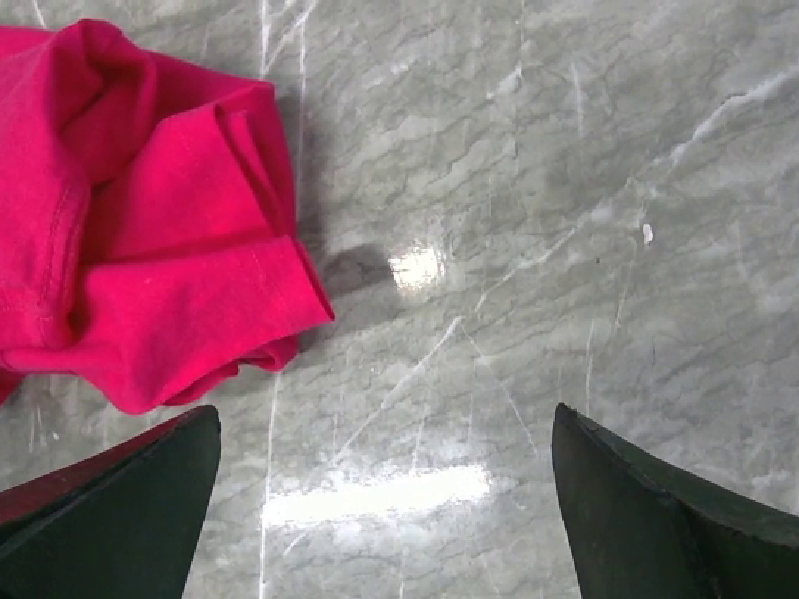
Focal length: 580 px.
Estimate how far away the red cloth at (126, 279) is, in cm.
23.8
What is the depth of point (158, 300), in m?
0.225
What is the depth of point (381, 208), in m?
0.259
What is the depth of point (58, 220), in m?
0.215
